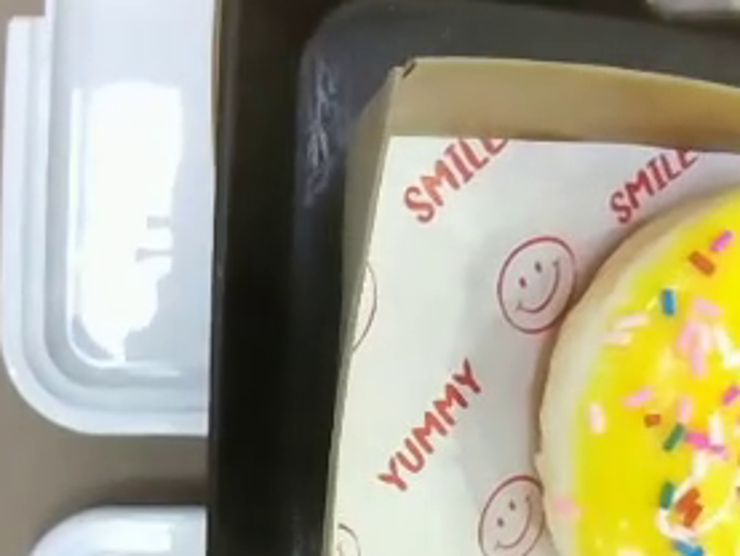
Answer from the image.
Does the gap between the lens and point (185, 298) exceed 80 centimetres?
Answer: No.
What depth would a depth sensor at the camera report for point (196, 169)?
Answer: 42.2 centimetres.
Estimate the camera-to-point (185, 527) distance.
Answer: 41.3 centimetres.
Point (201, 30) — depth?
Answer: 41.9 centimetres.
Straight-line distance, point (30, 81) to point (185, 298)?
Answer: 11.7 centimetres.
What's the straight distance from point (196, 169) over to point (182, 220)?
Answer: 2.3 centimetres.
